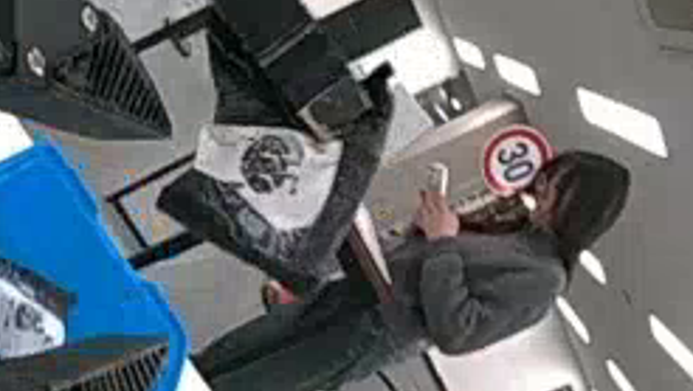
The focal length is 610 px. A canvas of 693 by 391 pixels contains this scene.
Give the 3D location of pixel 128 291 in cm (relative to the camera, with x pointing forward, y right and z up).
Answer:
(58.3, -20.6, -9.2)

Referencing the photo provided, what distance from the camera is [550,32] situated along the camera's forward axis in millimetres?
5026

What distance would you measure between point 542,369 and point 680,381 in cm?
446.9

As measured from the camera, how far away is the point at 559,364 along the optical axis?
9.819 metres

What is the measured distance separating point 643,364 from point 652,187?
9.416ft

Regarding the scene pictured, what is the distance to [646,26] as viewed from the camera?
3455mm

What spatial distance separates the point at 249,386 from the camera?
1.353 meters

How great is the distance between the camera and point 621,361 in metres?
7.177

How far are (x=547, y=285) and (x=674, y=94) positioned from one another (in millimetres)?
2831

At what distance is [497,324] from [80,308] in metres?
0.968

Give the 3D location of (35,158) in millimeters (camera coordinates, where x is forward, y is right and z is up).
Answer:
(529, -263, 30)

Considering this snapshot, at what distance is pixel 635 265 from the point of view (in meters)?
5.369

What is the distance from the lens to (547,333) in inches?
386.92

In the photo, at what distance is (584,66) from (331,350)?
4.082 metres

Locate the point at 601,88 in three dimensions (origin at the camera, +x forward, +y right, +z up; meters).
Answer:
(4.589, 1.926, 0.803)

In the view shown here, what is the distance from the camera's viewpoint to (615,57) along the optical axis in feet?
13.585

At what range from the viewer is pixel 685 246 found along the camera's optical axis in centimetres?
428.7

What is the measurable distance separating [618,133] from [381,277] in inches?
149.65
